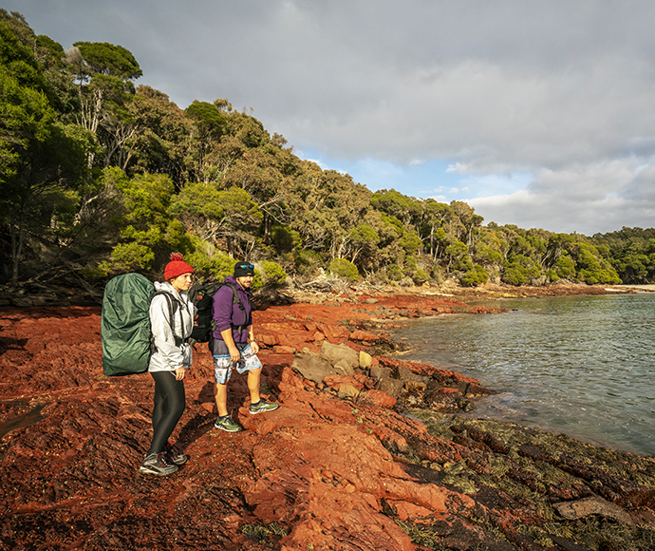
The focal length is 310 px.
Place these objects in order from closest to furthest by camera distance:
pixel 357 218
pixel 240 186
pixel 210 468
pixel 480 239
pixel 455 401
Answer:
1. pixel 210 468
2. pixel 455 401
3. pixel 240 186
4. pixel 357 218
5. pixel 480 239

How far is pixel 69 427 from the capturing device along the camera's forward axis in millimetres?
3854

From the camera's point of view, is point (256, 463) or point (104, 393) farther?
point (104, 393)

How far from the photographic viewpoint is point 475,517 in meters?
3.23

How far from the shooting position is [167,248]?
54.7ft

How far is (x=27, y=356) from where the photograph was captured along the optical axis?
655 centimetres

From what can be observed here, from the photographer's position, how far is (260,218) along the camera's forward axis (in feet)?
77.8

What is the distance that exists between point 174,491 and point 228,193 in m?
20.5

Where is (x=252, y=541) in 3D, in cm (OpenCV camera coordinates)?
(-59, 207, 243)

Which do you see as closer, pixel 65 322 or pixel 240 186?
pixel 65 322

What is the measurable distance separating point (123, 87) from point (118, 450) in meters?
29.8

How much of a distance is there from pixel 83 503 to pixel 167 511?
2.53 ft

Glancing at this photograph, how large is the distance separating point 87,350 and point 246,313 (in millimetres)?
5659

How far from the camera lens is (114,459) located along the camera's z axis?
11.0ft

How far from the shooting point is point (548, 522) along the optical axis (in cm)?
348

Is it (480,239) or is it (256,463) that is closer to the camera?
(256,463)

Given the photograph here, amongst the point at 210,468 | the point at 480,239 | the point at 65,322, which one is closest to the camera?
the point at 210,468

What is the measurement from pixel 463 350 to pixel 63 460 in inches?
532

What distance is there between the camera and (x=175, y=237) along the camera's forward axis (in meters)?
16.2

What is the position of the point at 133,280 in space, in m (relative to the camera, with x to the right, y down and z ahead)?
(-1.96, 0.05, 3.15)

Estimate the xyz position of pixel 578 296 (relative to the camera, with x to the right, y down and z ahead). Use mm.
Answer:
(38823, 3302, 48281)

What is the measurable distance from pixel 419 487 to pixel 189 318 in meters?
3.13

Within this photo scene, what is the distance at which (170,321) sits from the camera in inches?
126
